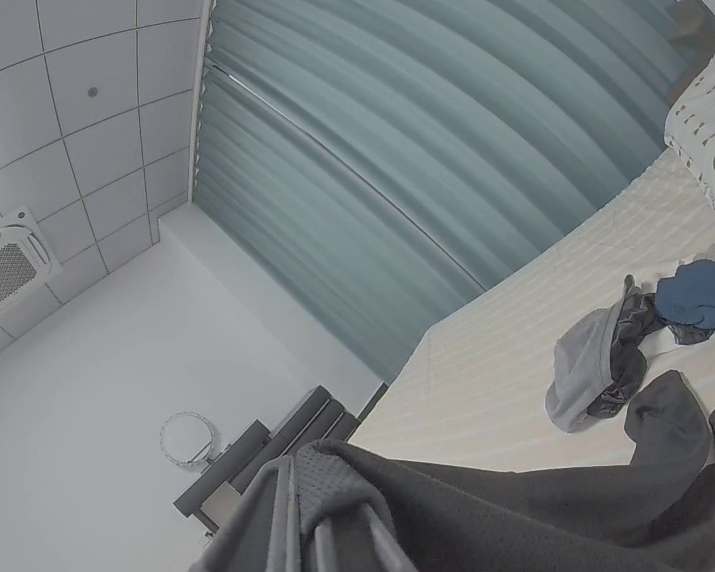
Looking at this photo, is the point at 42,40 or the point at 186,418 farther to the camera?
the point at 186,418

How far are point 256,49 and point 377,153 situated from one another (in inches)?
42.21

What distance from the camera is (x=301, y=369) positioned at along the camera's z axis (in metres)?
3.03

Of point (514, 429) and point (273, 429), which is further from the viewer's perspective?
point (273, 429)

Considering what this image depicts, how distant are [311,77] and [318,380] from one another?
8.126 ft

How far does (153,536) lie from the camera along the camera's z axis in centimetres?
202.9

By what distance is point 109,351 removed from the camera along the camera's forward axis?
8.334ft

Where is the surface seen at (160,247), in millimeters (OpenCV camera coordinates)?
(-2164, -435, 3204)

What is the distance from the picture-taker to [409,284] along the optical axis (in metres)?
2.31

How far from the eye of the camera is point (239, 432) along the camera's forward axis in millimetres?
2765

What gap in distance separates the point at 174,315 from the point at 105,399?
3.538ft

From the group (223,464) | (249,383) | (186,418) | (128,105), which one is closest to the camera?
(128,105)

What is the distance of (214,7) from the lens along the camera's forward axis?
1.69m

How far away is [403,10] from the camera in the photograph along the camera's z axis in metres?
1.29

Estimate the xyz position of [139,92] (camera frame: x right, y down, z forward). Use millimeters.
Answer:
(-1466, -1386, 1760)

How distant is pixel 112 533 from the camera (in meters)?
1.87

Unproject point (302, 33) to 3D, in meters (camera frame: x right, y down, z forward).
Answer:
(-0.253, -1.443, 1.584)

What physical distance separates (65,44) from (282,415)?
3.33m

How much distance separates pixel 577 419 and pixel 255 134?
246.6 centimetres

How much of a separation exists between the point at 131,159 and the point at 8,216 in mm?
1061

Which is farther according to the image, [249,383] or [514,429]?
[249,383]

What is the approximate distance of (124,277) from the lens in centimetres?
290.1

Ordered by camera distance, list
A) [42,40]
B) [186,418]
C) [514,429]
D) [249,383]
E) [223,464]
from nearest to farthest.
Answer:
[514,429]
[42,40]
[223,464]
[186,418]
[249,383]
